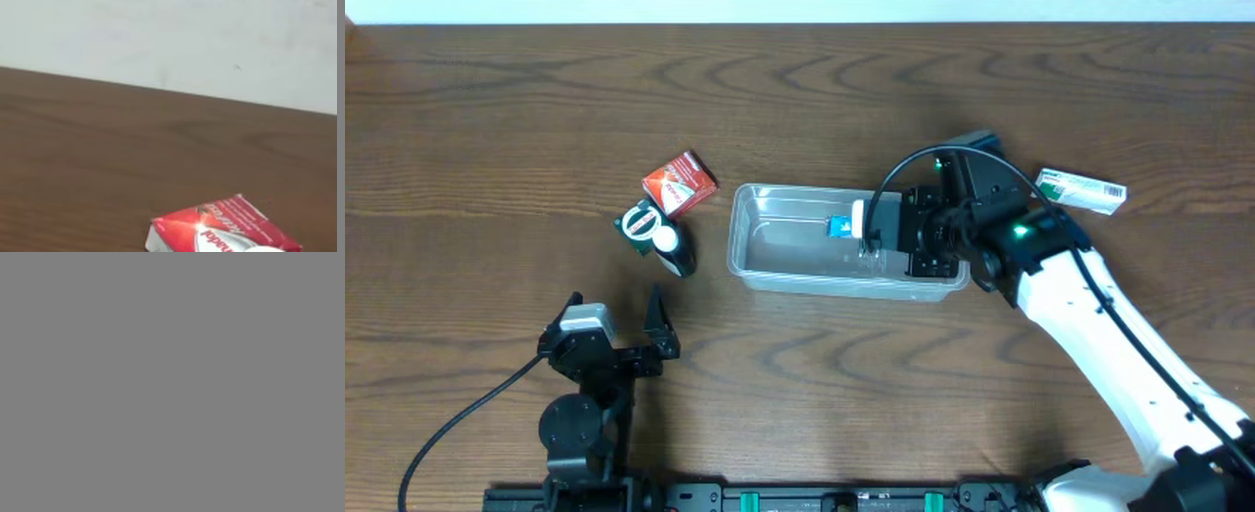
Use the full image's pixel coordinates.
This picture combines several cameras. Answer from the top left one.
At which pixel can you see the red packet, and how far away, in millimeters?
(223, 239), 317 millimeters

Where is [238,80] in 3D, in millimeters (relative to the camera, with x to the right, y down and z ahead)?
(85, -54, 594)

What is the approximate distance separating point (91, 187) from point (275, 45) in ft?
0.930

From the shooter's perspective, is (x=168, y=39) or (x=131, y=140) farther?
(x=168, y=39)

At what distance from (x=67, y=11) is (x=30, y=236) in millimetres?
310

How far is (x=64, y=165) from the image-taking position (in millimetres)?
448

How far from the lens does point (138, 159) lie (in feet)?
1.551

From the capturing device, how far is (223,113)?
0.583 meters

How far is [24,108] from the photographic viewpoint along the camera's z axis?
0.541m

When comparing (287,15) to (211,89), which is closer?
(287,15)

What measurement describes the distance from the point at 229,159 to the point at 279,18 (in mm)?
179

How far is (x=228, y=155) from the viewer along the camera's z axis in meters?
0.497

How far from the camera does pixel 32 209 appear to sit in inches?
15.17

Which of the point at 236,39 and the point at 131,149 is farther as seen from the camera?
the point at 236,39

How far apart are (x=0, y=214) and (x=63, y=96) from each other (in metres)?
0.225

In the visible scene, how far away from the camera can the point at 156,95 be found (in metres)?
0.610

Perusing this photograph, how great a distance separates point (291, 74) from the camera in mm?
582

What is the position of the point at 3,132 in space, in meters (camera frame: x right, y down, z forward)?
(-0.165, 0.008, 0.490)
